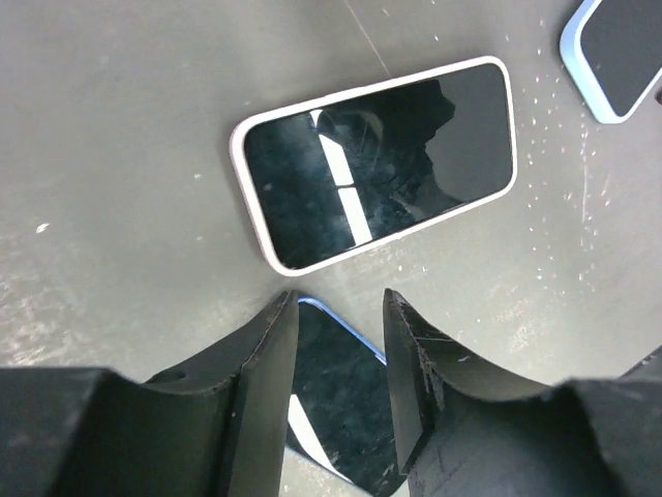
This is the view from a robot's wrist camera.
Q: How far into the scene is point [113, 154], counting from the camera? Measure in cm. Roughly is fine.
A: Around 16 centimeters.
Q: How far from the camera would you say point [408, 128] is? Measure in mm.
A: Around 201 millimeters.
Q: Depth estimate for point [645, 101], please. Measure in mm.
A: Around 276 millimeters.
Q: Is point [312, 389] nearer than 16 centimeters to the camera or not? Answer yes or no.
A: No.
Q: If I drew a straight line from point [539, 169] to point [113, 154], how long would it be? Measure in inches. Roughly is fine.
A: Around 9 inches.
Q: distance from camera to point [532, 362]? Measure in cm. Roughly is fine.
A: Around 29 centimeters.
